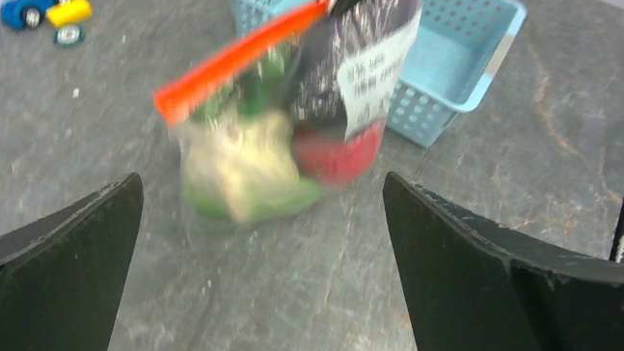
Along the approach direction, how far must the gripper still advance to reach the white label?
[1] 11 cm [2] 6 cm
1
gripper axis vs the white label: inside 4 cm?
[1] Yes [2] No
2
